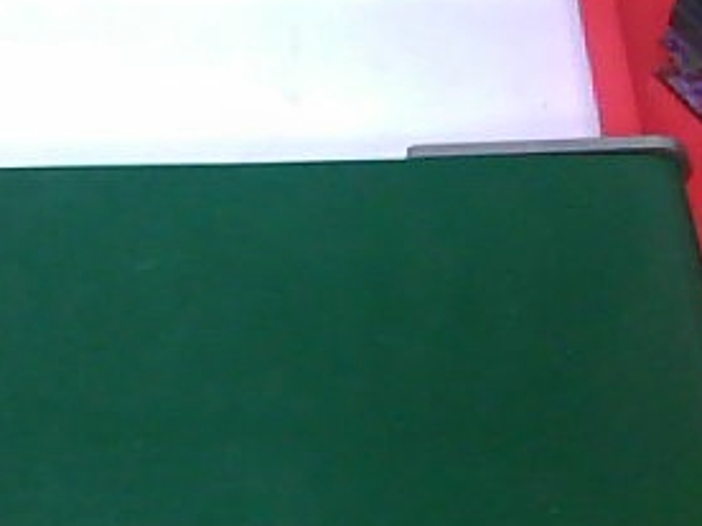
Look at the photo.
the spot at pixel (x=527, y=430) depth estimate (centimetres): 31
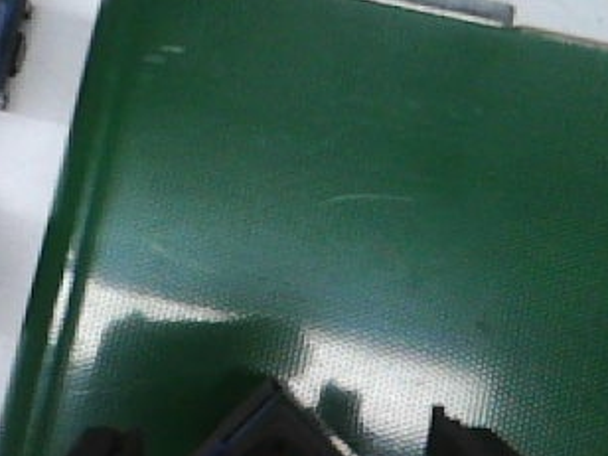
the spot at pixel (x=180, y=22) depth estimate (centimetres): 18
